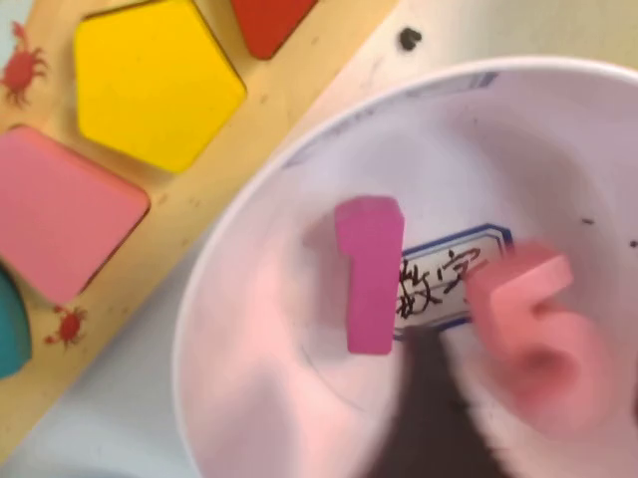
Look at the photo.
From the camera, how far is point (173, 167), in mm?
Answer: That's 138 mm.
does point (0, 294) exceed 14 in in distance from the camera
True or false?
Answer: false
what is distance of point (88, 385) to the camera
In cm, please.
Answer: That's 16.5 cm.
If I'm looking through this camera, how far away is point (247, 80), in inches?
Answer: The camera is 5.3 in from point (247, 80).
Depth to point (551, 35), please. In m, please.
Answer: Point (551, 35) sits about 0.134 m away.
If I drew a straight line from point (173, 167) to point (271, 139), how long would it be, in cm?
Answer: roughly 2.3 cm
